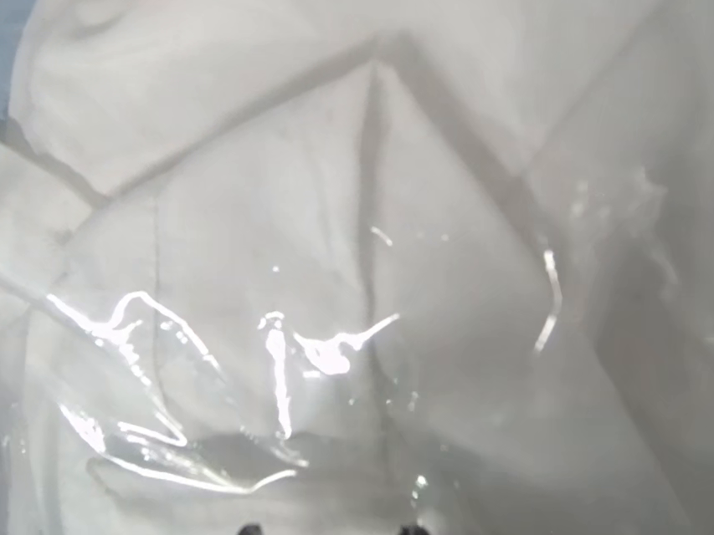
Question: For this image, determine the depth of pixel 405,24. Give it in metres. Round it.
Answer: 0.08 metres

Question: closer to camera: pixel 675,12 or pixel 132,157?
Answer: Pixel 675,12

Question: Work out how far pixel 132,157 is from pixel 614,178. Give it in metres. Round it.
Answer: 0.09 metres

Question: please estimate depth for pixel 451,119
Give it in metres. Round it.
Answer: 0.08 metres

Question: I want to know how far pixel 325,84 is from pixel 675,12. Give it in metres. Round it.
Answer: 0.05 metres

